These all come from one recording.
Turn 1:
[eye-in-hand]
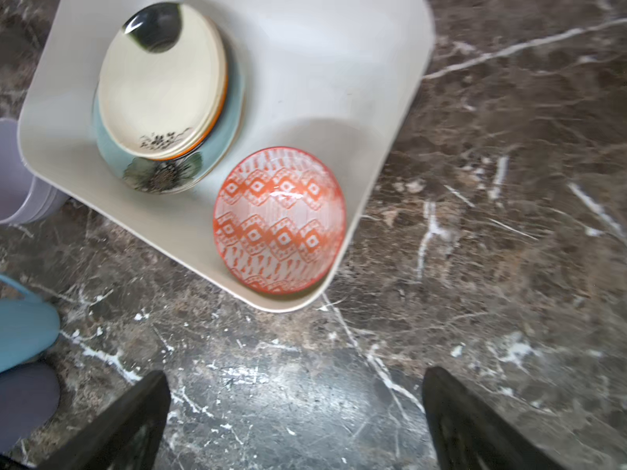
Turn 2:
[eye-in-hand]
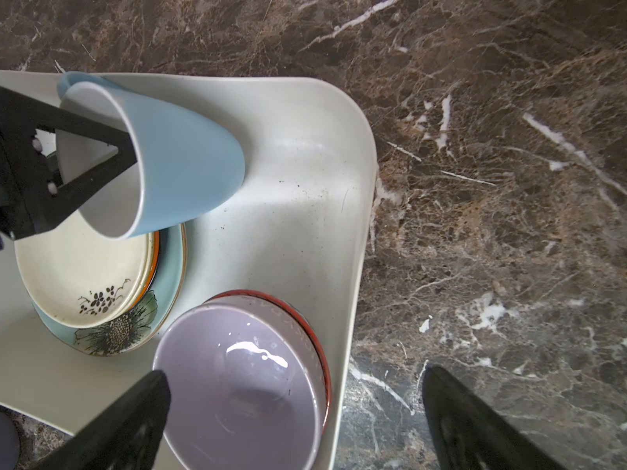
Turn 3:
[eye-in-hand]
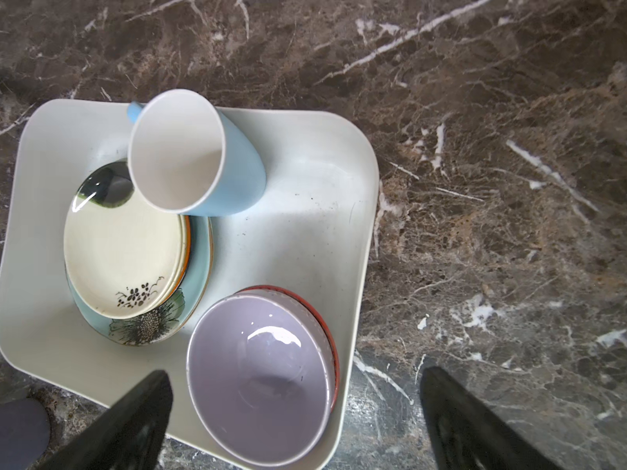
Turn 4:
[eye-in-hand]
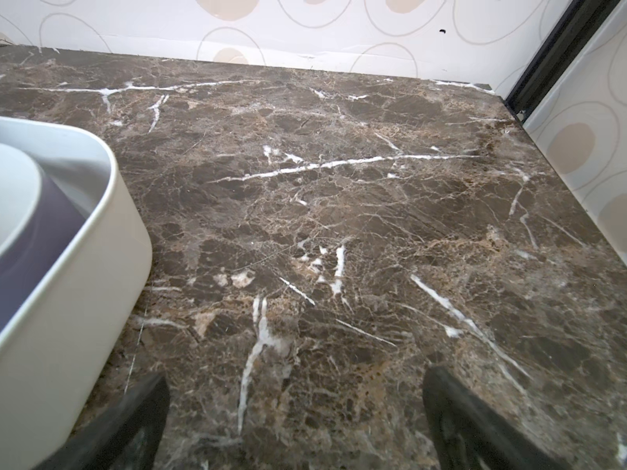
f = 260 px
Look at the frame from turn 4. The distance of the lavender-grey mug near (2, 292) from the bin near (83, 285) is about 2.4 centimeters.
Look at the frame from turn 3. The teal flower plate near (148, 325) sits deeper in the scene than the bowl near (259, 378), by 6.5 centimeters.
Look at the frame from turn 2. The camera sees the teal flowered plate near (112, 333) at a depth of 24.9 centimeters.
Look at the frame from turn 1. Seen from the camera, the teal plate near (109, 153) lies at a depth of 29.6 centimeters.
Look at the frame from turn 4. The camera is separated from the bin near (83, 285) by 10.7 centimeters.
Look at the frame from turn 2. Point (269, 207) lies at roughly 23.7 centimeters from the camera.
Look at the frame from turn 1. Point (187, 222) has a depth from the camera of 29.9 centimeters.
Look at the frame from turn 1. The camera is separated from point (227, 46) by 27.1 centimeters.
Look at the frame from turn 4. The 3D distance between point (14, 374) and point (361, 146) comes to 28.1 centimeters.
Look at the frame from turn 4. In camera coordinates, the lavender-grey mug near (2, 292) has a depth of 8.5 centimeters.
